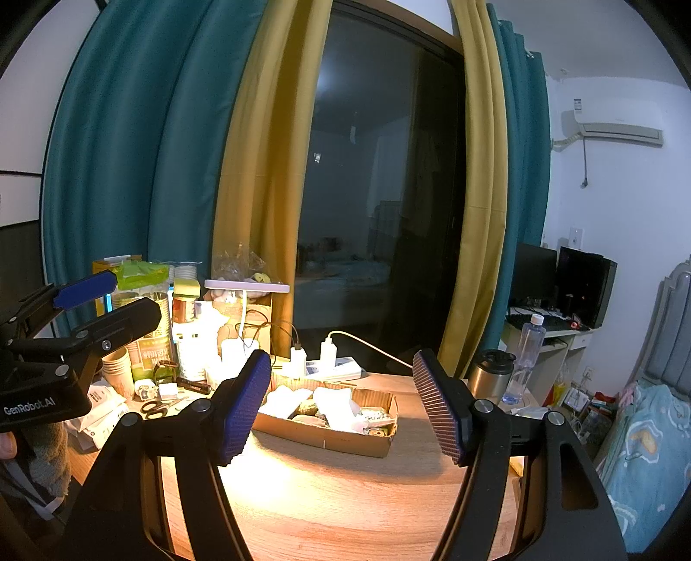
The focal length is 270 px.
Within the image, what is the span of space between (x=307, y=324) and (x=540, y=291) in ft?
4.670

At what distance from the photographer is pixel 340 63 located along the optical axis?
32.85 inches

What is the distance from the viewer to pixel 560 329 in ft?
3.424

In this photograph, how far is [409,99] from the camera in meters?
1.019

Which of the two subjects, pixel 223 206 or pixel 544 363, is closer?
pixel 223 206

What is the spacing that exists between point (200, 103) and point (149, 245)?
1.456 ft

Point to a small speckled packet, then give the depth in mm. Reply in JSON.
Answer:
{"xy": [375, 416], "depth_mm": 431}

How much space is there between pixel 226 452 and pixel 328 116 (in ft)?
3.588

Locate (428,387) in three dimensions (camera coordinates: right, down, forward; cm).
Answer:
(3.7, 4.5, 10.5)

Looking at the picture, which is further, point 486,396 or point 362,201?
point 362,201

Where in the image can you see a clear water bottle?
(524, 353)

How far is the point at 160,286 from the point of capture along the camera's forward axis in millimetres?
475

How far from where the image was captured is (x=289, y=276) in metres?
0.715

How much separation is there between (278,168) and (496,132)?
879 mm

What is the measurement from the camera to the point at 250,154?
60.6cm

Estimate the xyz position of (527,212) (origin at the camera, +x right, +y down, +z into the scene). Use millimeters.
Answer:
(1101, -418, 1263)

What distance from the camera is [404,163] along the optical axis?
3.607 ft

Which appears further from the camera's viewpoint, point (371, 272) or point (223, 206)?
point (371, 272)

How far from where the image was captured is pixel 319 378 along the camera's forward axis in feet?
1.967
